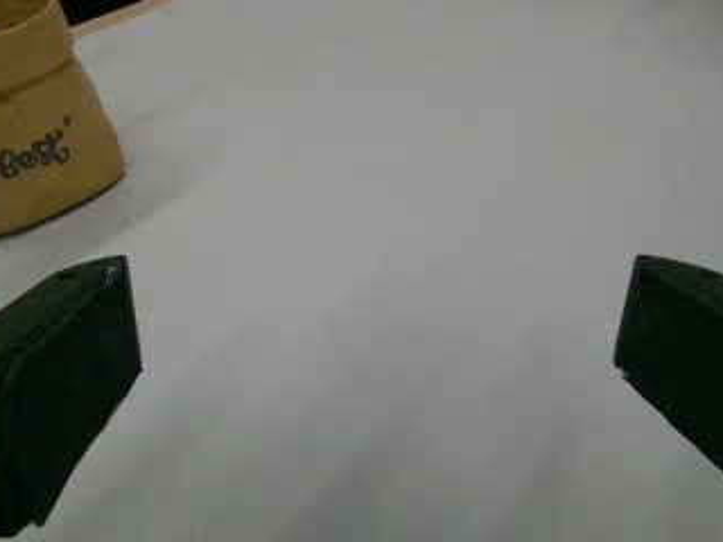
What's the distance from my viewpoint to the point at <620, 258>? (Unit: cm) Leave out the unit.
17.5
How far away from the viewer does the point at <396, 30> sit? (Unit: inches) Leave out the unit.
13.2
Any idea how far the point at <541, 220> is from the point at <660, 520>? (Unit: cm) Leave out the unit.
10.8
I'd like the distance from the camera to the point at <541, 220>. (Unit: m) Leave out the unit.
0.191
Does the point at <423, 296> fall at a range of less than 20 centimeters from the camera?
yes
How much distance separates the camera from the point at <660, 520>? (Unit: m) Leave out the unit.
0.115
